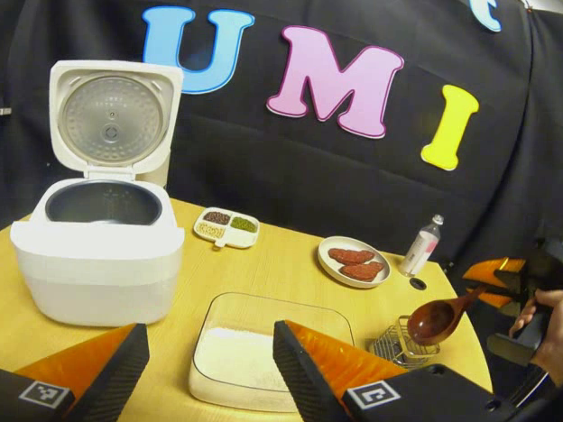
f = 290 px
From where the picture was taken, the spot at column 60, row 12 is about 50.9 cm away.
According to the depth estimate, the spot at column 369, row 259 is 76.5 cm from the camera.
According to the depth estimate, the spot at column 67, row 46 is 58.4 cm from the camera.
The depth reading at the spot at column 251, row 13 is 63.1 cm.
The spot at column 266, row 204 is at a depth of 87.9 cm.
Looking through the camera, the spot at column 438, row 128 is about 79.5 cm away.
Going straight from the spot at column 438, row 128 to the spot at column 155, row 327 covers 95.3 cm.
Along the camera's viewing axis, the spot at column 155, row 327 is 39.2 cm out.
